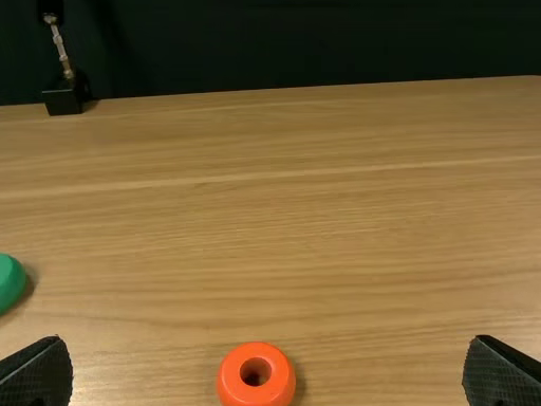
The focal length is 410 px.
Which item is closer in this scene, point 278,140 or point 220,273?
point 220,273

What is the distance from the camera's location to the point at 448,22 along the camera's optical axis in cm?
63.4

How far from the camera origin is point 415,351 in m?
0.252

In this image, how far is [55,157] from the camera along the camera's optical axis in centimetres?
46.0

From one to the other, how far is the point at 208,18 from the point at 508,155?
1.522 ft

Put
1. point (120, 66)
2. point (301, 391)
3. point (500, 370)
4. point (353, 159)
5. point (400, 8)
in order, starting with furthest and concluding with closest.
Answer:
point (120, 66) > point (400, 8) > point (353, 159) > point (301, 391) > point (500, 370)

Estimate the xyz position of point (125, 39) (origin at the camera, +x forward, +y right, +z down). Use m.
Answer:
(0.651, -0.232, -0.261)

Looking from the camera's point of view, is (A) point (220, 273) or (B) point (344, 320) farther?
(A) point (220, 273)

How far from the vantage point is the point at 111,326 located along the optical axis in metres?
0.273

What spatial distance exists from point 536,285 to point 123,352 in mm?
287

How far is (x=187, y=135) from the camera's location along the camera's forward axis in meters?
0.491

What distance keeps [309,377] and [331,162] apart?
0.806 ft

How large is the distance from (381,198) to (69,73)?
46.5 cm

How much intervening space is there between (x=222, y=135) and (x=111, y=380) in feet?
1.022

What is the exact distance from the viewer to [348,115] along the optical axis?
20.50 inches

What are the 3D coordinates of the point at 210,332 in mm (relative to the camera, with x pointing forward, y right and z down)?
(267, -39, 85)

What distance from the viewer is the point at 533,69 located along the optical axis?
0.672m

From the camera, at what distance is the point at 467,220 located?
1.151 ft

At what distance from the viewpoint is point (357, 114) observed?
1.714 feet

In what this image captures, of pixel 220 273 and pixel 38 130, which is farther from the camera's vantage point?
pixel 38 130

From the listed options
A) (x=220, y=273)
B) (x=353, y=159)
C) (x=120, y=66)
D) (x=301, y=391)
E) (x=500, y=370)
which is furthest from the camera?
(x=120, y=66)

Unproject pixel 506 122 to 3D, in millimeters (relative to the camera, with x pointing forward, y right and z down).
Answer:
(496, 285, -98)

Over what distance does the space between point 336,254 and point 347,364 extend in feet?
0.313
